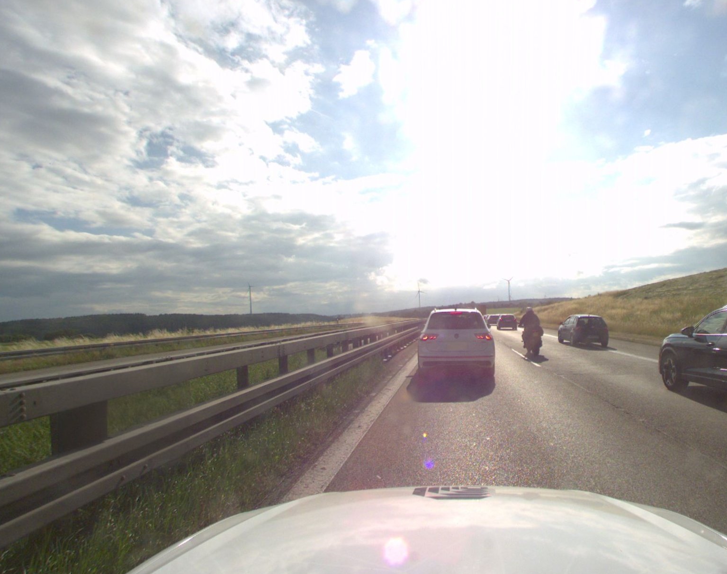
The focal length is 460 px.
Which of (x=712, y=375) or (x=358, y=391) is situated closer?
(x=712, y=375)

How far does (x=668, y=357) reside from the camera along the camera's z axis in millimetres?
7990

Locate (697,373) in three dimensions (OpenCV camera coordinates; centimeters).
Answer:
(570, 144, 691)

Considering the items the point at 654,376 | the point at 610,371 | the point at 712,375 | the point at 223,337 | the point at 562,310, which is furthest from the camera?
the point at 562,310

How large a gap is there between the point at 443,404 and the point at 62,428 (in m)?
5.05

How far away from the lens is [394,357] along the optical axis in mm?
16867

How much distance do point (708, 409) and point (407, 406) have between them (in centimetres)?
468

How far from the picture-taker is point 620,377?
9.53m

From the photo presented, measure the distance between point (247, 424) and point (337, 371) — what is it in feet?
11.9

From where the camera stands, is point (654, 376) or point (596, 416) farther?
point (654, 376)

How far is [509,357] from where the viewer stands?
14.7m

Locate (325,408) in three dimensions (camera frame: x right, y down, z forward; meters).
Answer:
(-0.51, 1.79, 6.95)

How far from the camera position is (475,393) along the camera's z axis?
8318 mm

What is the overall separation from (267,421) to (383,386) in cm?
452

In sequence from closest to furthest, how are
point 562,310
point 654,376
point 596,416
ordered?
point 596,416
point 654,376
point 562,310

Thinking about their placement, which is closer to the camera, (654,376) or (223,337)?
(654,376)

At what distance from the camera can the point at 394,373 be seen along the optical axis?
11.8 m

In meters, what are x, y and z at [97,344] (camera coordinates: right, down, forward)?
(-11.86, 2.70, 23.55)

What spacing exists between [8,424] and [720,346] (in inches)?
325

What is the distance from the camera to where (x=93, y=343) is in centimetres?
2369

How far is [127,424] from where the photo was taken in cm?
470

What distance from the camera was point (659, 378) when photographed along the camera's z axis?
361 inches

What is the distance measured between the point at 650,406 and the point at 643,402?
15.1 inches
